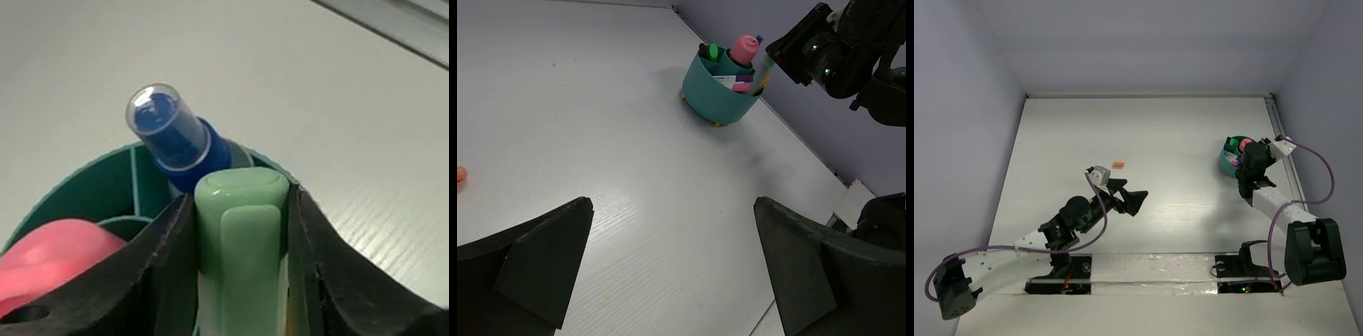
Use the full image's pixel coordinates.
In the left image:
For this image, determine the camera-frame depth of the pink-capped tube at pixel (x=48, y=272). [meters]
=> 0.154 m.
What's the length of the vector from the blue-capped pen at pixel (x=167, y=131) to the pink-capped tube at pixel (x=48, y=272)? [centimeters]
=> 5.0 cm.
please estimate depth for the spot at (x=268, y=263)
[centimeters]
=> 13.8 cm.
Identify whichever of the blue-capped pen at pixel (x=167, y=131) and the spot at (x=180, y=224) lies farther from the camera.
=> The blue-capped pen at pixel (x=167, y=131).
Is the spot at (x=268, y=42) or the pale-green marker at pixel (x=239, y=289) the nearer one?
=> The pale-green marker at pixel (x=239, y=289).
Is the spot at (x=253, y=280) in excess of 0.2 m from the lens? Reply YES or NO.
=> NO.
